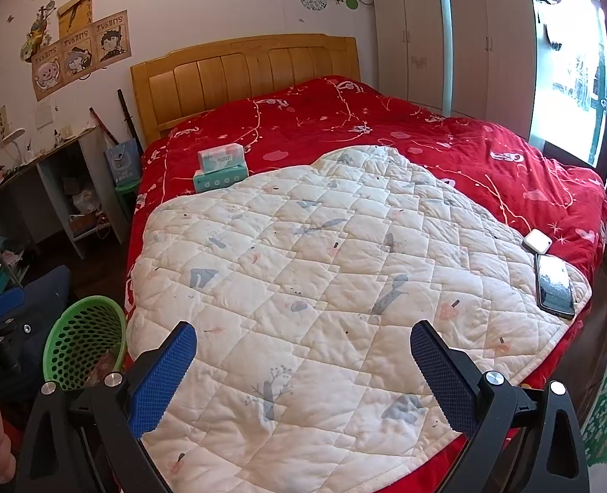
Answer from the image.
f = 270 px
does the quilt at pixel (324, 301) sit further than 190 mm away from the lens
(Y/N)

Y

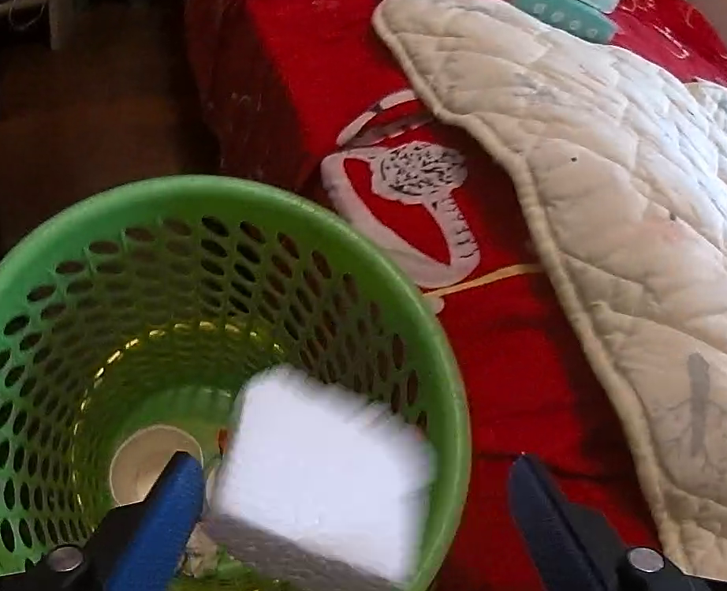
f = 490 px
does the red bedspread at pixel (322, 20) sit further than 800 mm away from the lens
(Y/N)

N

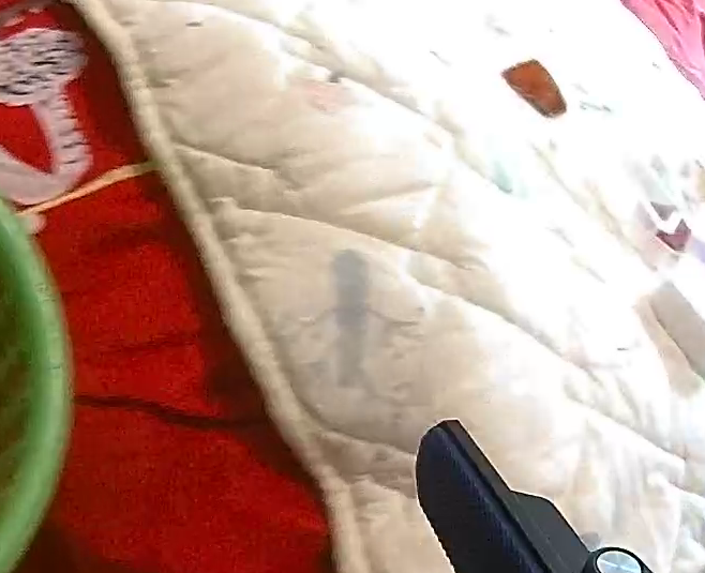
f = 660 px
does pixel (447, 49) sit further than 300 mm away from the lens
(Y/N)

Y

